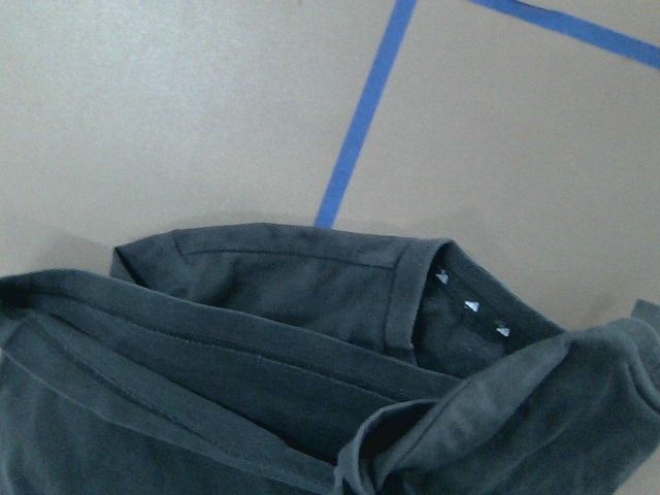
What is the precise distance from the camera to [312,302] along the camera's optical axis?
251 mm

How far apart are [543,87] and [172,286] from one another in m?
0.22

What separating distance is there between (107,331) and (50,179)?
0.304 feet

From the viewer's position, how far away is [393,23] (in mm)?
245

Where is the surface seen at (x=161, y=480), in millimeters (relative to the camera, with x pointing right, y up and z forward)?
(-89, -122, 249)

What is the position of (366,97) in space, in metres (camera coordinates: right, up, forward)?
(0.018, 0.078, 0.249)

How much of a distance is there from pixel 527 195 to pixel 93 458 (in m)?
0.27

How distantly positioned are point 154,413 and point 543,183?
0.23 metres

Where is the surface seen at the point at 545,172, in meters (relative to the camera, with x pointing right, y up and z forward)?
(0.109, 0.037, 0.243)

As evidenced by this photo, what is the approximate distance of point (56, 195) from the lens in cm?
26.9

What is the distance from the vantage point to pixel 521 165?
0.24 m

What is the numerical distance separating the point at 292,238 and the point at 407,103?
0.09 m

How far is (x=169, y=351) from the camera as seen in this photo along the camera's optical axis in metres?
0.26

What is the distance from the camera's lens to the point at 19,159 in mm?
271

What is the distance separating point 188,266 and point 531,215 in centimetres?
18.1

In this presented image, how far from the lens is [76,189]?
0.27 metres

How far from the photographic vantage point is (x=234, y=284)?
25.4cm

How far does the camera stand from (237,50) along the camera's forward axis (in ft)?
0.83

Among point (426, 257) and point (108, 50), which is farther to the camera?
point (108, 50)
